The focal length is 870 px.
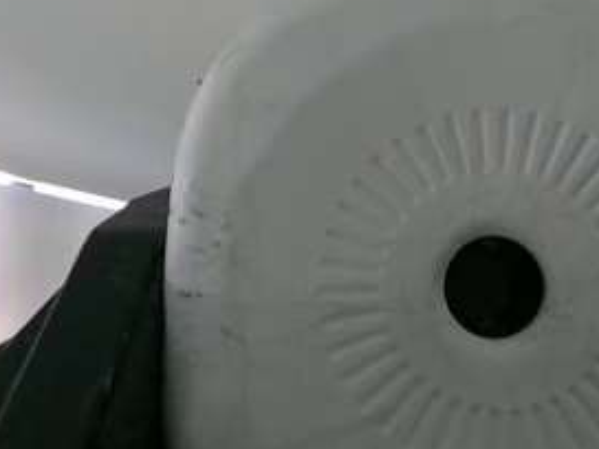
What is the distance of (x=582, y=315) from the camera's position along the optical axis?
2.71 inches

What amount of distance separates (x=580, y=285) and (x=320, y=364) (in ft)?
0.071

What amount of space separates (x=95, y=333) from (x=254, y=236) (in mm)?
14

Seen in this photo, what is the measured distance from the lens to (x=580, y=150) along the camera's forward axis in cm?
6.8

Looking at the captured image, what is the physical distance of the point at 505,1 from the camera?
0.068 metres

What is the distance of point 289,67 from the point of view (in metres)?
0.070

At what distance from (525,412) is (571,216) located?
0.053 feet

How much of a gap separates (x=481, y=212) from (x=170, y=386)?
2.9cm

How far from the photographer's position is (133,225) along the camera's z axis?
82mm

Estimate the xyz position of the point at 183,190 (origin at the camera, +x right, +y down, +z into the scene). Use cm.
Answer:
(-0.9, -0.3, 7.2)

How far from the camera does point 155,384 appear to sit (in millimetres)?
73

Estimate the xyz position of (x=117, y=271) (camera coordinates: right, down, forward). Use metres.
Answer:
(-0.015, 0.004, 0.076)

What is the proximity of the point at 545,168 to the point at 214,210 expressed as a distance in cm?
2.7

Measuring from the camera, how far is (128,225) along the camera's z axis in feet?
0.268

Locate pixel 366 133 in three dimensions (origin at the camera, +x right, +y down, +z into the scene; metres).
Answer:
(0.005, -0.007, 0.069)

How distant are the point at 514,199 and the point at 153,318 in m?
0.031

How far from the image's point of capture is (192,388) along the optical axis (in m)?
0.072

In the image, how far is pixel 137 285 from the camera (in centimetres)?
7.4
